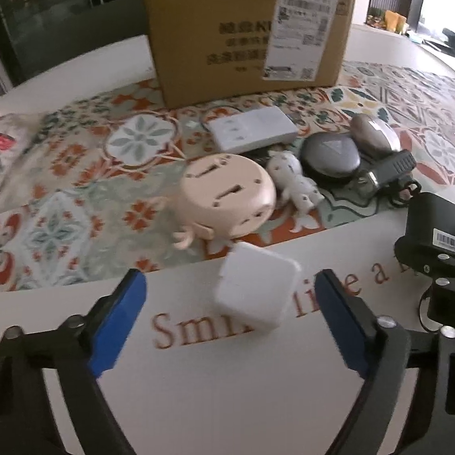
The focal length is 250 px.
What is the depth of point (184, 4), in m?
0.17
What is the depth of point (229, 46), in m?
0.22
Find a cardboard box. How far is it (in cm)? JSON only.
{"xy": [227, 33], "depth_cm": 20.3}
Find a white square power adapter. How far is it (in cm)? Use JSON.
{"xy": [258, 280], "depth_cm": 13.3}
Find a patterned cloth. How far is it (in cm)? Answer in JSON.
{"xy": [73, 215], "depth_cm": 19.6}
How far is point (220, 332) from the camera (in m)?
0.14
